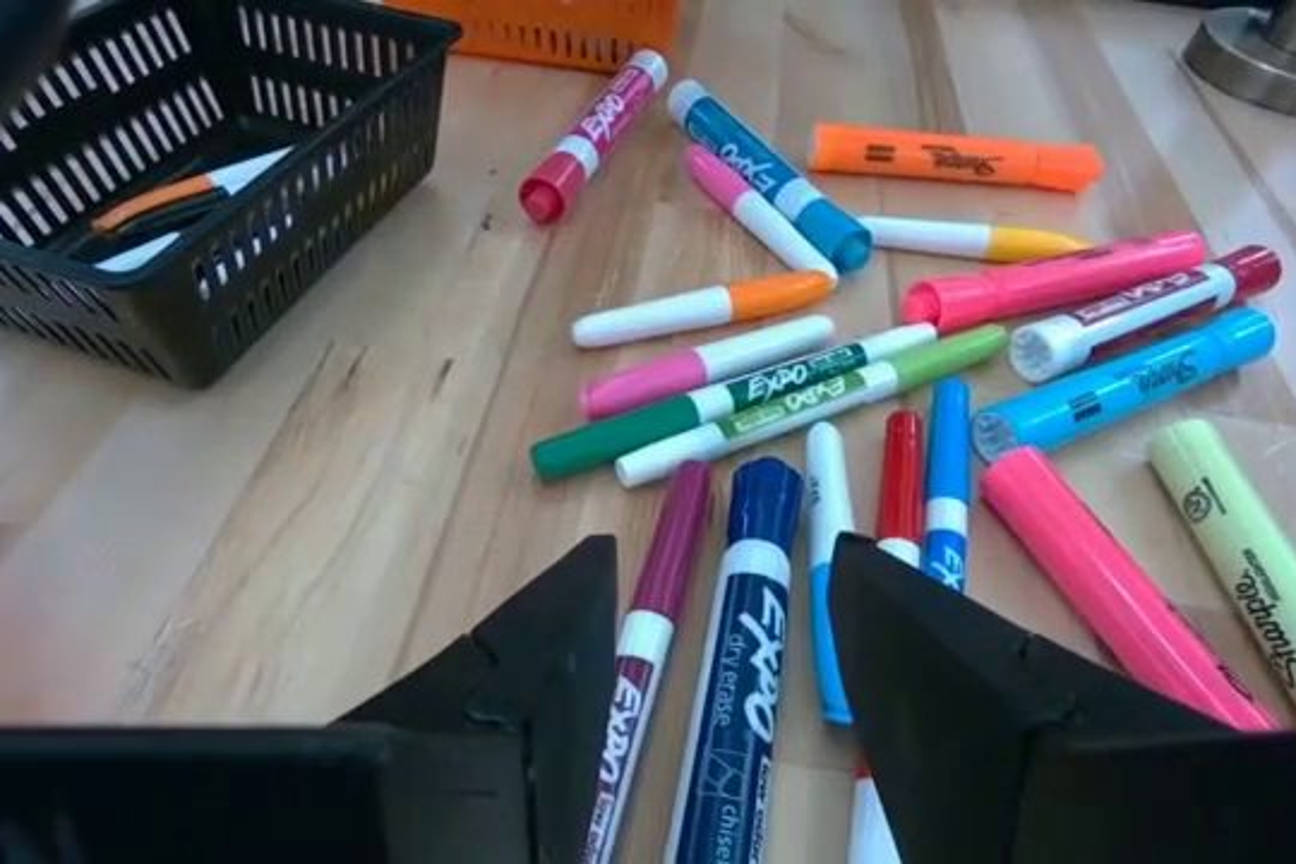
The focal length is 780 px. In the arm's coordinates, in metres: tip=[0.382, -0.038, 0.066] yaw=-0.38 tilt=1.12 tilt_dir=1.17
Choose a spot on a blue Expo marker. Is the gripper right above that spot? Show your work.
Blue Expo marker: pixel (754, 598)
Where the gripper would land: (699, 743)
Gap right in the image ≈ 0.013 m
Gap up in the image ≈ 0.032 m
Image right, in the arm's axes = (cos(yaw), sin(yaw)) = (cos(-0.38), sin(-0.38)) = (0.929, -0.371)
Image up, in the arm's axes = (-sin(yaw), cos(yaw)) = (0.371, 0.929)
Move = gap right × image right + gap up × image up = 0.013 × (0.929, -0.371) + 0.032 × (0.371, 0.929) = (0.024, 0.025) m
New position = tip + move = (0.382, -0.038) + (0.024, 0.025) = (0.406, -0.013) m
Distance to move = √(0.024² + 0.025²) = 0.035 m
Lined up (within 0.02 m)? 0.035 ≥ 0.02, so no
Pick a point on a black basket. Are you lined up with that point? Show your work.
Black basket: pixel (150, 217)
Where the gripper would land: (699, 743)
Gap right in the image ≈ -0.173 m
Gap up in the image ≈ 0.160 m
Image right, in the arm's axes = (cos(yaw), sin(yaw)) = (cos(-0.38), sin(-0.38)) = (0.929, -0.371)
Image up, in the arm's axes = (-sin(yaw), cos(yaw)) = (0.371, 0.929)
Move = gap right × image right + gap up × image up = -0.173 × (0.929, -0.371) + 0.160 × (0.371, 0.929) = (-0.101, 0.213) m
New position = tip + move = (0.382, -0.038) + (-0.101, 0.213) = (0.281, 0.175) m
Distance to move = √((-0.101)² + 0.213²) = 0.236 m
Lined up (within 0.02 m)? 0.236 ≥ 0.02, so no
